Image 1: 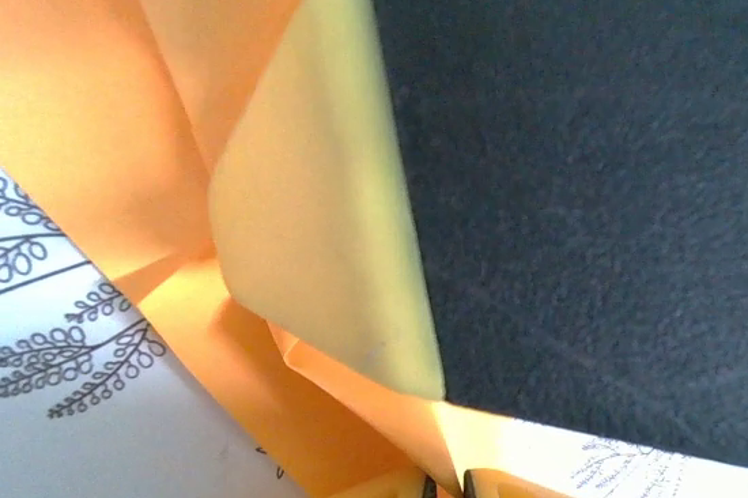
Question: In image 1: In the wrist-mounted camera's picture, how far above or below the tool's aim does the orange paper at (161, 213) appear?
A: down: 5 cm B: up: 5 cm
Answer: B

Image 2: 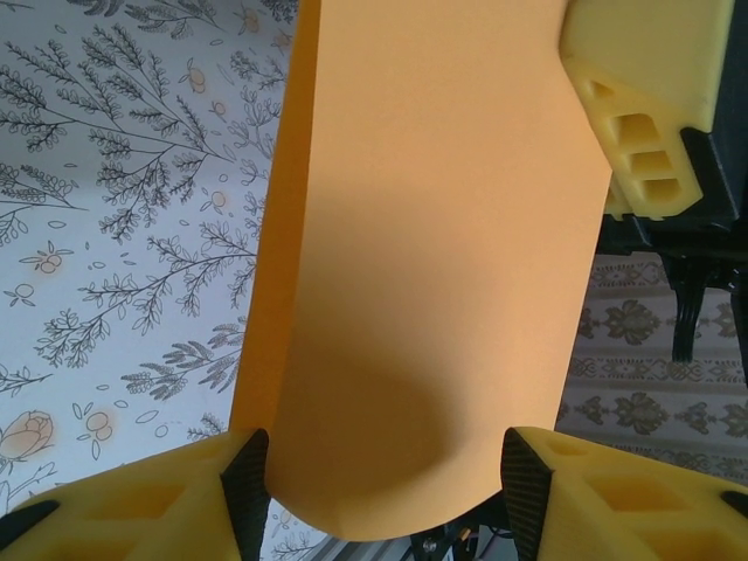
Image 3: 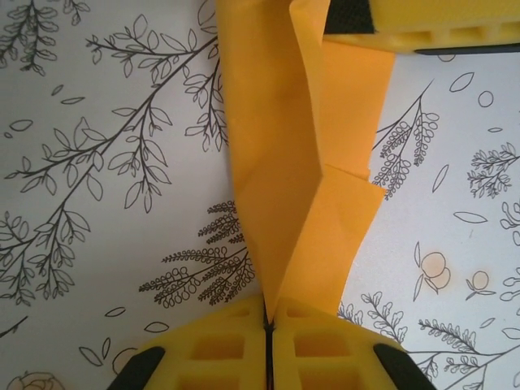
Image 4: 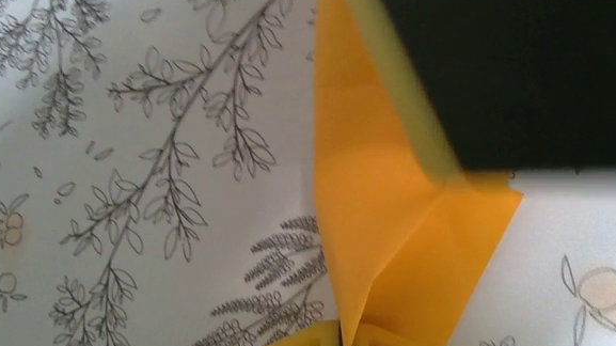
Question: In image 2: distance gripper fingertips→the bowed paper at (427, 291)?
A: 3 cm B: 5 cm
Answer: A

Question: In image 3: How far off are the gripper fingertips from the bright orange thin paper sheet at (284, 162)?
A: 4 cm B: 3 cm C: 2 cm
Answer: A

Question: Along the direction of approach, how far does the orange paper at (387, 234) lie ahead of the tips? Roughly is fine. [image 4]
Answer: 1 cm.

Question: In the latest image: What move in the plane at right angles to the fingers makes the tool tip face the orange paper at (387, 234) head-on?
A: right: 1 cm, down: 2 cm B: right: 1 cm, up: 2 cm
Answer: B

